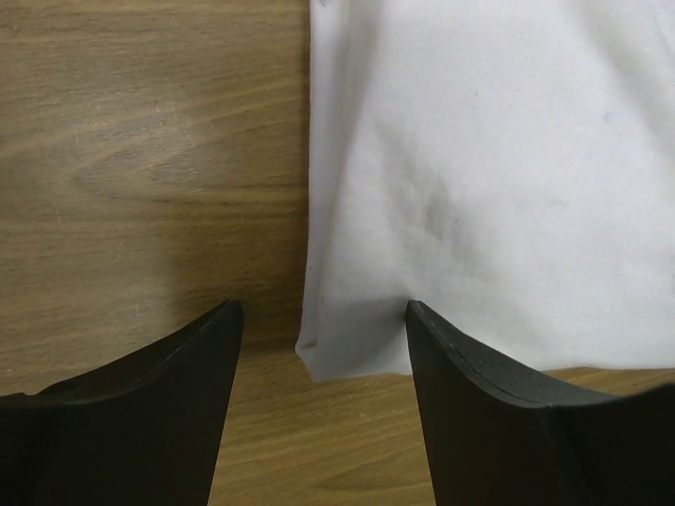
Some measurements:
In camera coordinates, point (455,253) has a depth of 14.4 cm.
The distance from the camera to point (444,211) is 13.8 cm.
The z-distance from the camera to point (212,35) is 12.5 cm.
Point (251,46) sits 12.8 cm from the camera.
